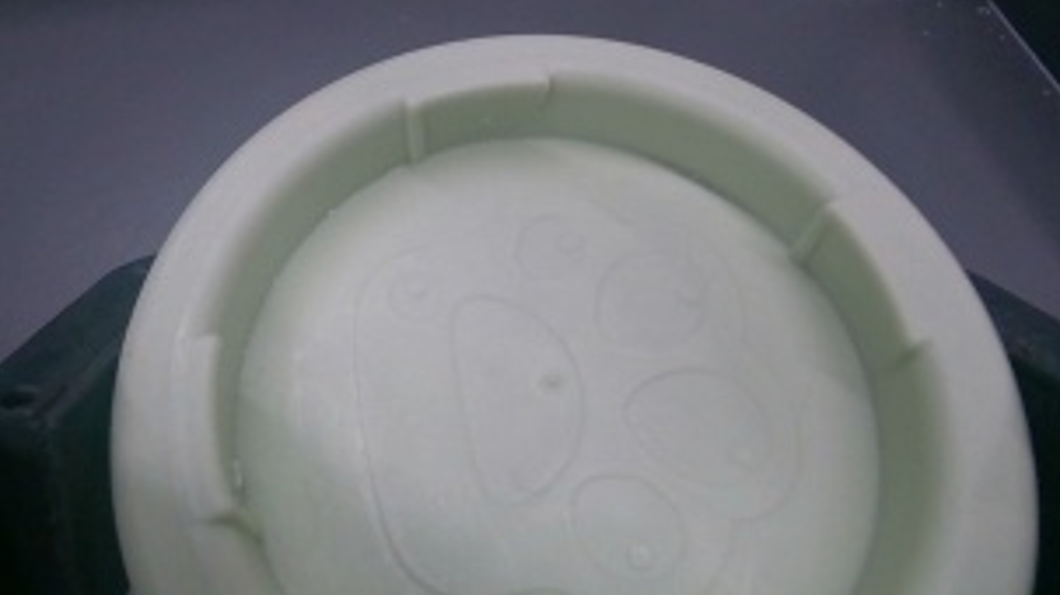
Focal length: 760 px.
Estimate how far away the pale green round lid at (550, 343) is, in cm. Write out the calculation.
True span ~ 7.5 cm
Edges: (127, 343), (998, 343)
Span in the image = 998 - 127 = 871 px
Distance from the camera = focal length * true span / span in the image = 760 * 7.5 / 871 = 6.5 cm
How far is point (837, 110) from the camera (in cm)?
18.2
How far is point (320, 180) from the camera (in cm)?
7.6
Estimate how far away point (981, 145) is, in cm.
17.7
